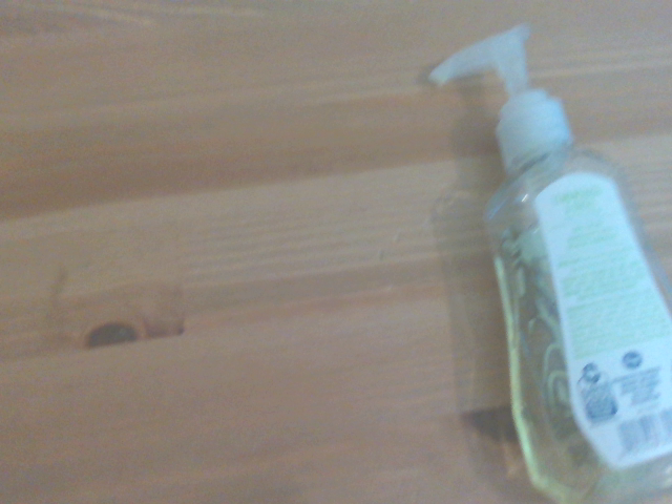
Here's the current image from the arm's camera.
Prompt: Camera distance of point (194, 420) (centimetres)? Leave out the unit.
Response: 24.2

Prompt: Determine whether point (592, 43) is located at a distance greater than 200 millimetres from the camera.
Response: yes

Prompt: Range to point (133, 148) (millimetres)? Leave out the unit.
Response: 273

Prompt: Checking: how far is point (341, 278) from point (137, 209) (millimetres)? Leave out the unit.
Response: 90

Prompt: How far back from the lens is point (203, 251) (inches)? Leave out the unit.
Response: 10.3

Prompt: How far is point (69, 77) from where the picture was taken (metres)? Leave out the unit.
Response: 0.280

